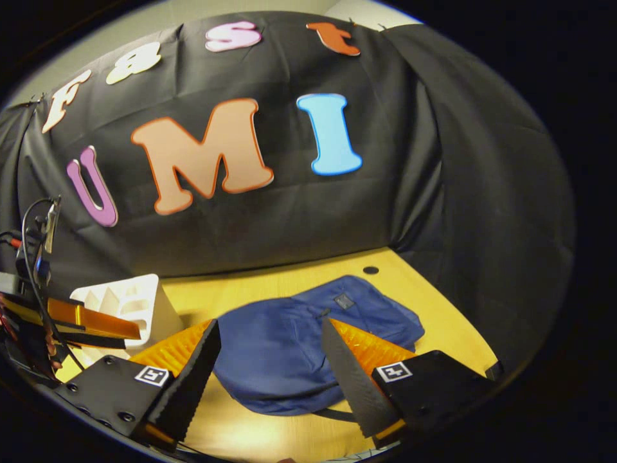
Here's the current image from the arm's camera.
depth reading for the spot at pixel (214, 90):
0.388 m
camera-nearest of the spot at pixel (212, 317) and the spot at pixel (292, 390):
the spot at pixel (292, 390)
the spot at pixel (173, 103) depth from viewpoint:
0.363 m
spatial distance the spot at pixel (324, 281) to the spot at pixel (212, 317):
0.344 m
